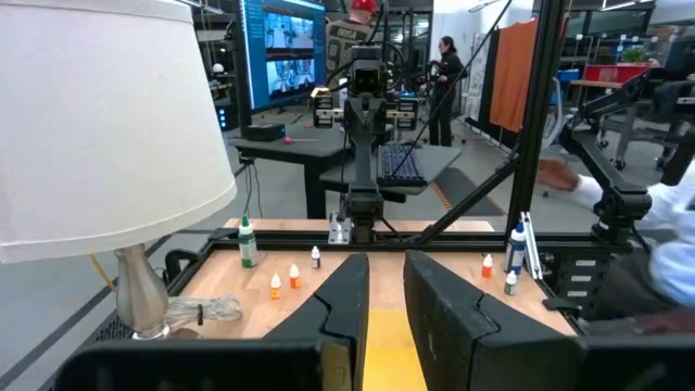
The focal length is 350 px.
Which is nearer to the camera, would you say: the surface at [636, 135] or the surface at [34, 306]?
surface at [34, 306]
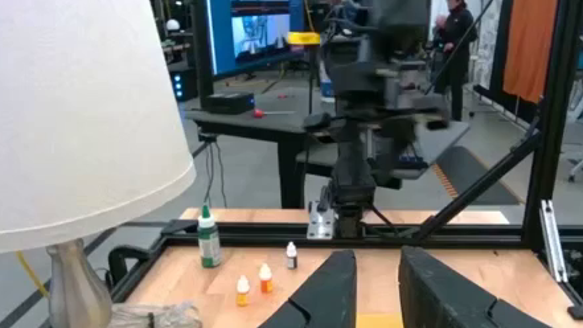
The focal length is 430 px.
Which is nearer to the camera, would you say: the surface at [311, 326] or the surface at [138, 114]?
surface at [311, 326]
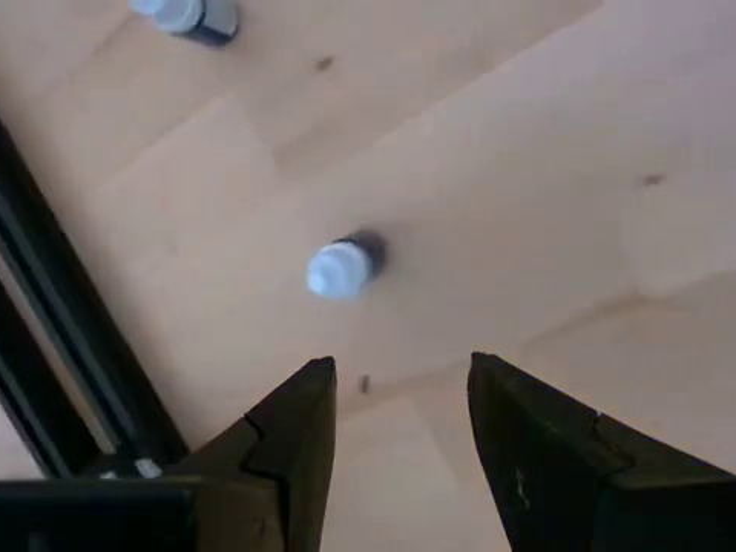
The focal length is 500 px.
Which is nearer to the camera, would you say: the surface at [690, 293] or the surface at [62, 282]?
surface at [690, 293]
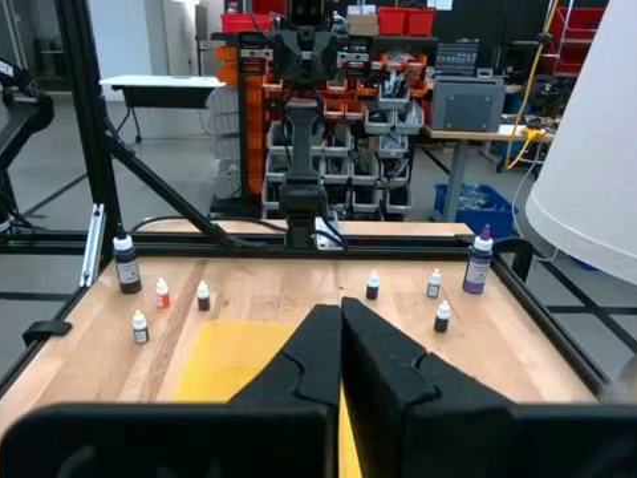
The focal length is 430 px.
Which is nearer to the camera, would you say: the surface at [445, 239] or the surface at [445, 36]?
surface at [445, 239]
